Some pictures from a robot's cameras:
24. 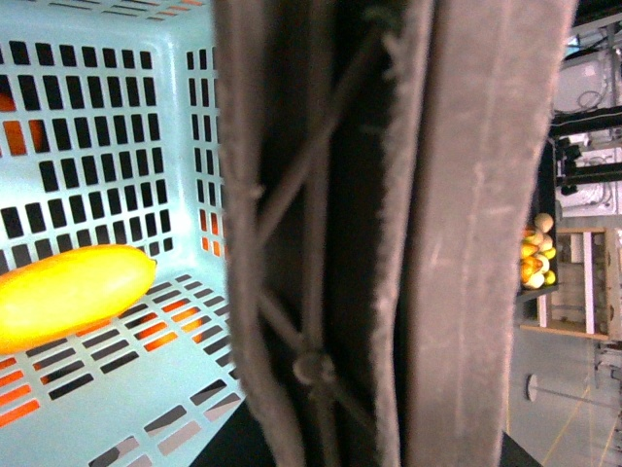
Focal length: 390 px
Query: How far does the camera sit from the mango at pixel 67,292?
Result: 23.7 cm
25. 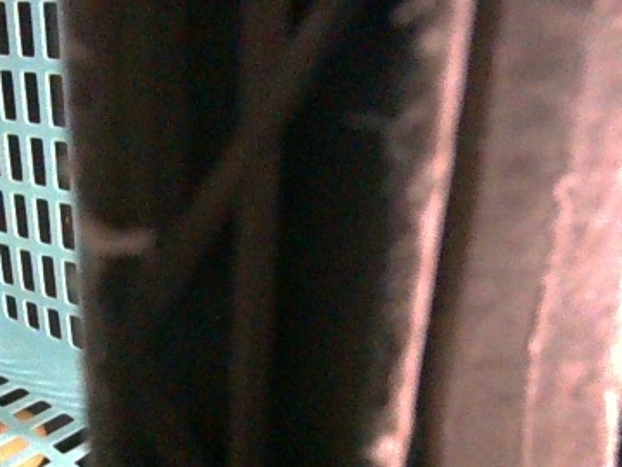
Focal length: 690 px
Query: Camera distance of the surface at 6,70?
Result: 30.3 cm
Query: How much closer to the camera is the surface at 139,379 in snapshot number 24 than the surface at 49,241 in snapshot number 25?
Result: 6.4 cm
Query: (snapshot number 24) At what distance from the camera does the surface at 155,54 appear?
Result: 29.2 cm
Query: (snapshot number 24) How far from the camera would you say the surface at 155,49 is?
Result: 29.0 cm
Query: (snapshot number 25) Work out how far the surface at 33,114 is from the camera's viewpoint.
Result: 30.4 cm
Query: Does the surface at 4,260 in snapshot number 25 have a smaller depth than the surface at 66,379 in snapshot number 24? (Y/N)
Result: N
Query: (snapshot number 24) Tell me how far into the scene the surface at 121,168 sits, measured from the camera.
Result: 30.0 cm
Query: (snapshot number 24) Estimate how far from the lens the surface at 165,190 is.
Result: 32.9 cm
